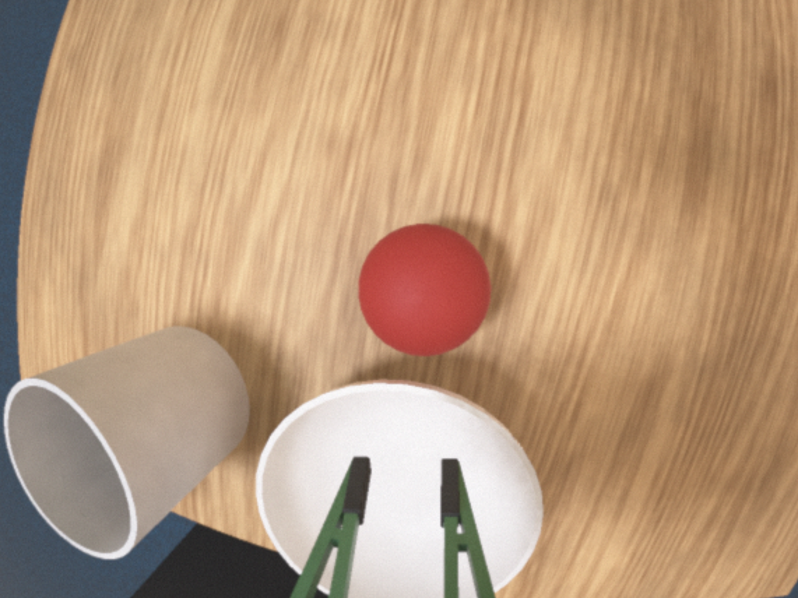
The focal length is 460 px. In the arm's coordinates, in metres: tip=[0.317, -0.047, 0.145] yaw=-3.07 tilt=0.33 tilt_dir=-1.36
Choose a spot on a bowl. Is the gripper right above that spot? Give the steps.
Bowl: pixel (399, 491)
Going straight down, the gripper lands at: (424, 391)
Offset right in the image ≈ -0.017 m
Offset up in the image ≈ -0.073 m
Image right, in the arm's axes = (cos(yaw), sin(yaw)) = (cos(-3.07), sin(-3.07)) = (-0.997, -0.072)
Image up, in the arm's axes = (-sin(yaw), cos(yaw)) = (0.072, -0.997)
Move = offset right × image right + offset up × image up = -0.017 × (-0.997, -0.072) + (-0.073) × (0.072, -0.997) = (0.012, 0.074) m
New position = tip + move = (0.317, -0.047) + (0.012, 0.074) = (0.329, 0.027) m
Distance to move = √(0.012² + 0.074²) = 0.075 m
Lined up (within 0.02 m)? 0.075 ≥ 0.02, so no
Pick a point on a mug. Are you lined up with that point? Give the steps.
Mug: pixel (143, 424)
Going straight down, the gripper lands at: (424, 391)
Offset right in the image ≈ -0.109 m
Offset up in the image ≈ -0.005 m
Image right, in the arm's axes = (cos(yaw), sin(yaw)) = (cos(-3.07), sin(-3.07)) = (-0.997, -0.072)
Image up, in the arm's axes = (-sin(yaw), cos(yaw)) = (0.072, -0.997)
Move = offset right × image right + offset up × image up = -0.109 × (-0.997, -0.072) + (-0.005) × (0.072, -0.997) = (0.108, 0.013) m
New position = tip + move = (0.317, -0.047) + (0.108, 0.013) = (0.425, -0.034) m
Distance to move = √(0.108² + 0.013²) = 0.109 m
Lined up (within 0.02 m)? 0.109 ≥ 0.02, so no
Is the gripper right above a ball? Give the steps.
Ball: pixel (424, 289)
Going straight down, the gripper lands at: (424, 391)
Offset right in the image ≈ 0.001 m
Offset up in the image ≈ 0.046 m
Image right, in the arm's axes = (cos(yaw), sin(yaw)) = (cos(-3.07), sin(-3.07)) = (-0.997, -0.072)
Image up, in the arm's axes = (-sin(yaw), cos(yaw)) = (0.072, -0.997)
Move = offset right × image right + offset up × image up = 0.001 × (-0.997, -0.072) + 0.046 × (0.072, -0.997) = (0.002, -0.046) m
New position = tip + move = (0.317, -0.047) + (0.002, -0.046) = (0.319, -0.093) m
Distance to move = √(0.002² + (-0.046)²) = 0.046 m
Lined up (within 0.02 m)? 0.046 ≥ 0.02, so no
